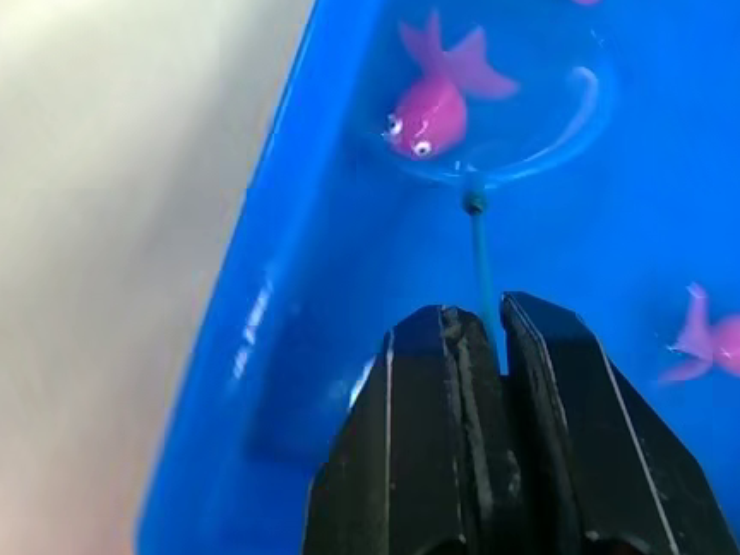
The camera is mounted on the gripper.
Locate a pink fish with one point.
column 434, row 113
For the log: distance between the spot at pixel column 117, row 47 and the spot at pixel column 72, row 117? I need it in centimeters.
2.0 centimeters
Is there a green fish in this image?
no
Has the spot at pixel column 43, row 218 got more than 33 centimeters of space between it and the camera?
no
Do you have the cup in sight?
no
